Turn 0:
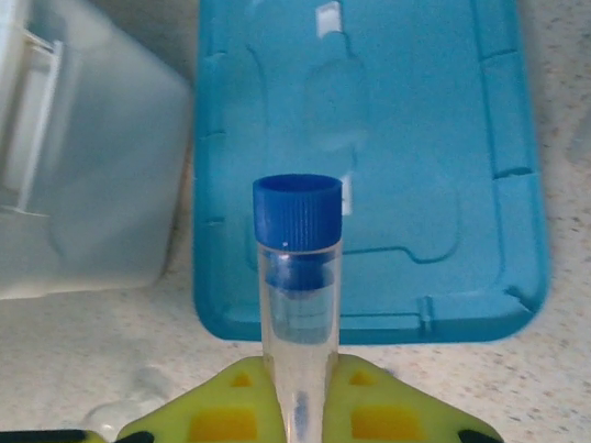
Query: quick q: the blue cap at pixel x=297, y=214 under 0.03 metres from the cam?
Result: No.
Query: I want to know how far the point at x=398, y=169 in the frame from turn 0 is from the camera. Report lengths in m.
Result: 0.281
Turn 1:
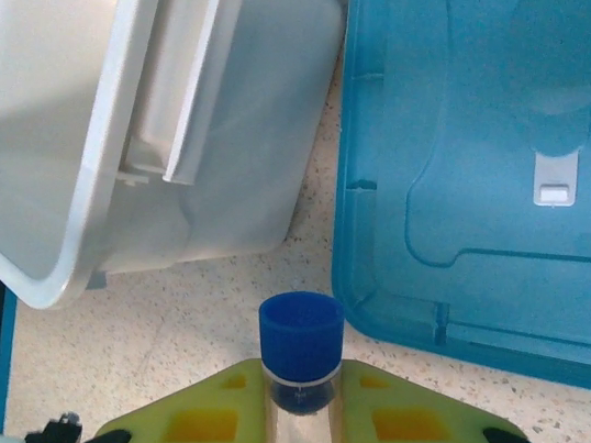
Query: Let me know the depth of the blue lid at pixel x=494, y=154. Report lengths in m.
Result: 0.236
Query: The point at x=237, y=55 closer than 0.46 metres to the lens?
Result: Yes.
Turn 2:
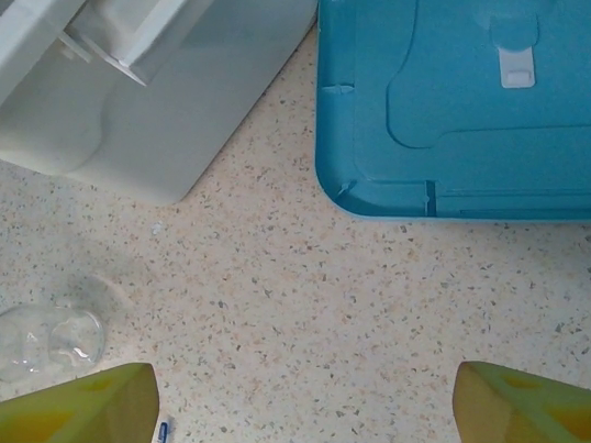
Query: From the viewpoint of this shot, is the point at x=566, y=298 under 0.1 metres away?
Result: No.
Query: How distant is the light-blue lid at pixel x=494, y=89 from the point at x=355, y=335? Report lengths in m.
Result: 0.171
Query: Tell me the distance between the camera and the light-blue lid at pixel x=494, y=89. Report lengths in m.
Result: 0.261
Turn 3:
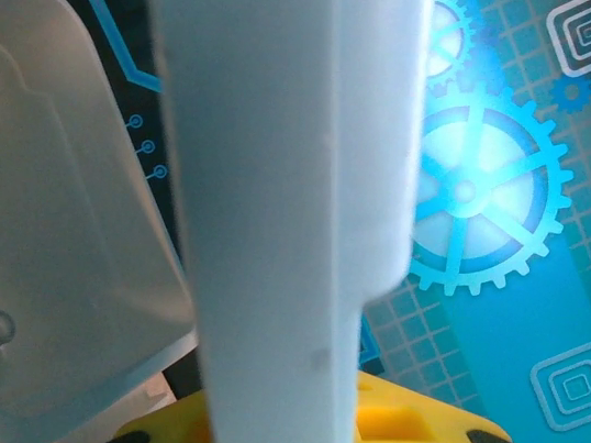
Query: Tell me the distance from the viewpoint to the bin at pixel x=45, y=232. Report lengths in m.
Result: 0.376
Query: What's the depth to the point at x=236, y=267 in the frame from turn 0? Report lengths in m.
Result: 0.334
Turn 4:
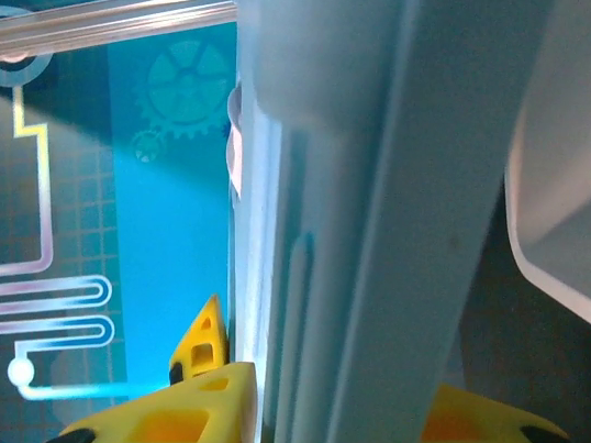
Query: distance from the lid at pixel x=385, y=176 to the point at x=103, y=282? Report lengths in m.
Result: 0.601
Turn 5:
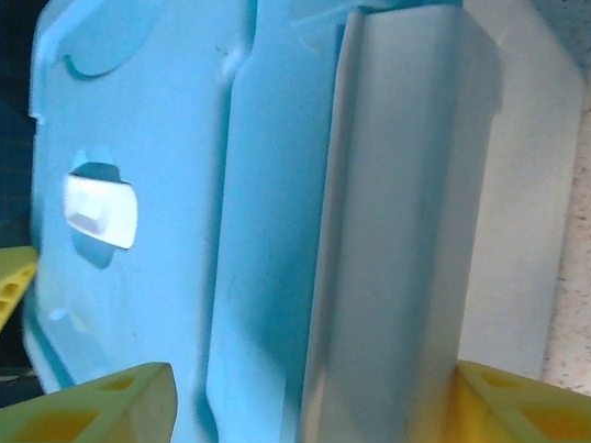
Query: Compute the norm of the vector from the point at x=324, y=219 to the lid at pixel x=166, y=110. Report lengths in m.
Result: 0.079
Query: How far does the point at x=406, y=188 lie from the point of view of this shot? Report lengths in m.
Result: 0.073
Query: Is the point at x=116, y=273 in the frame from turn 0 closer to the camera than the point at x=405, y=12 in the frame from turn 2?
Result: No.
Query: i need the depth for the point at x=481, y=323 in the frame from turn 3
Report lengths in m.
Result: 0.601
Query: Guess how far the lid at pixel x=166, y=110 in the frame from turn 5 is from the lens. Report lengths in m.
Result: 0.136
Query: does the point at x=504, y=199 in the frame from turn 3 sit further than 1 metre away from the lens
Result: No.
